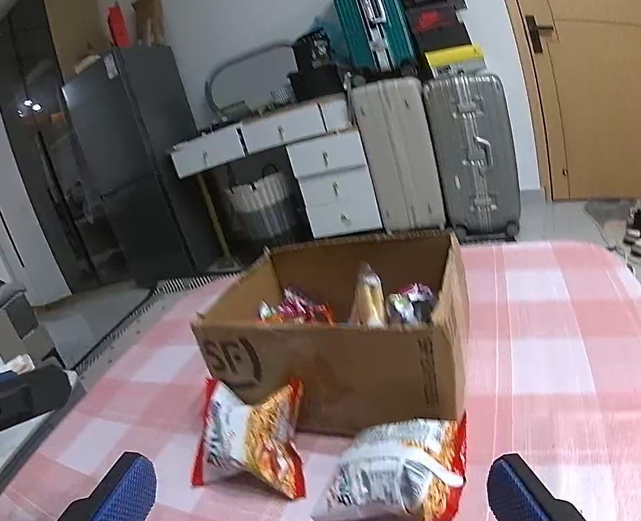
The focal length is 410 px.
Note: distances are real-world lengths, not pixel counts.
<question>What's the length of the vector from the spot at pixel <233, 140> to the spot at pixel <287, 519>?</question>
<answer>2.20 m</answer>
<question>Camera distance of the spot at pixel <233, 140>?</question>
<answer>2.22 m</answer>
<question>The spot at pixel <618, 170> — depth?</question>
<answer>2.08 m</answer>
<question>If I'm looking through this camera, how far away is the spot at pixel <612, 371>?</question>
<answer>0.31 m</answer>
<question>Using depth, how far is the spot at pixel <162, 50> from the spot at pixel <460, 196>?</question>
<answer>2.14 m</answer>
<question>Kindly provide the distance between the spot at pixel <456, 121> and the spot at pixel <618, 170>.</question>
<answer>1.26 m</answer>
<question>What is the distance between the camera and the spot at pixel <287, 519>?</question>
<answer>0.26 m</answer>
